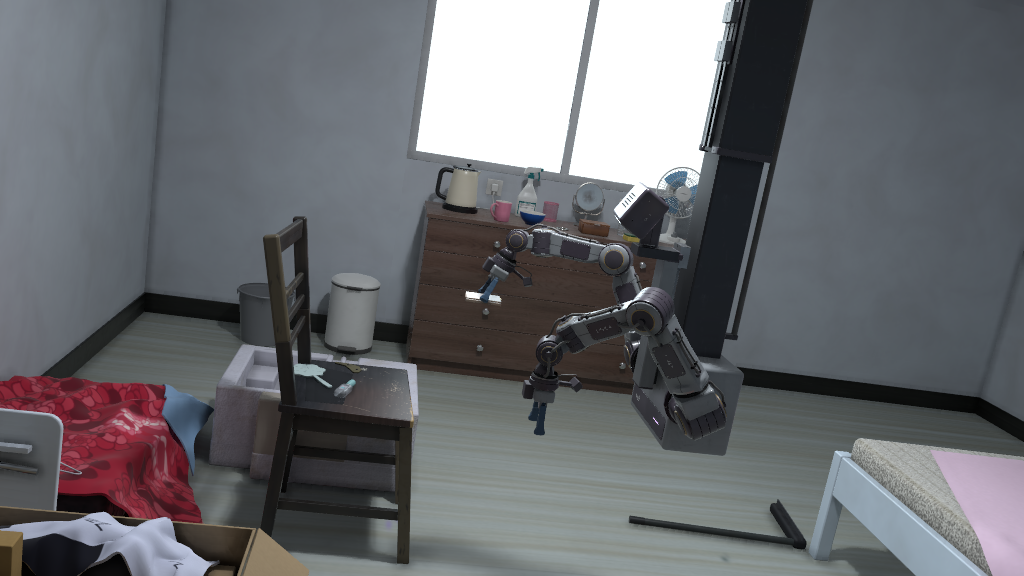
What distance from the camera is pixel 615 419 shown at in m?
4.110

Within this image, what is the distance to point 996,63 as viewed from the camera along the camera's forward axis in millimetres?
4780

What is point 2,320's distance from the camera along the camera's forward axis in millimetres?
2837

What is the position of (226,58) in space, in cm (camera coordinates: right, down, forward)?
(-142.0, -114.2, 430.0)

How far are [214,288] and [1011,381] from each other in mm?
4526

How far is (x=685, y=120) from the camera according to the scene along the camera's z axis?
185.18 inches

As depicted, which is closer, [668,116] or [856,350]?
[668,116]

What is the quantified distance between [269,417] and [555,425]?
144.0cm

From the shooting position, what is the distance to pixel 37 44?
9.252ft

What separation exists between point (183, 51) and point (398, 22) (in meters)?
1.068

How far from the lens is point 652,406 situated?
2.085 meters

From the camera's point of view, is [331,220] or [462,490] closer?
[462,490]

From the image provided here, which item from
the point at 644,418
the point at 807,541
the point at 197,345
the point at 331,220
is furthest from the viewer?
the point at 331,220

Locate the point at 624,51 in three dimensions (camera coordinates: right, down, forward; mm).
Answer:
(596, -1253, 4579)

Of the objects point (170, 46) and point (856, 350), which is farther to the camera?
point (856, 350)

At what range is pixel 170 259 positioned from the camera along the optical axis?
14.743ft

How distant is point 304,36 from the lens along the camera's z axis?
4319mm

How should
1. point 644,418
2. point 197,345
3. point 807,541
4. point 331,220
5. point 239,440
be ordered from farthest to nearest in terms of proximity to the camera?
point 331,220 → point 197,345 → point 807,541 → point 239,440 → point 644,418

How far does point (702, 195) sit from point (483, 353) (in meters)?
2.454

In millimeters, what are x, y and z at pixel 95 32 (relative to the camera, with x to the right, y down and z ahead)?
(-1601, -982, 3322)

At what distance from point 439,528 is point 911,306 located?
348.2 cm

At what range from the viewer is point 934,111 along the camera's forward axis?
15.754ft

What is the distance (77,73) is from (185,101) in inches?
44.73
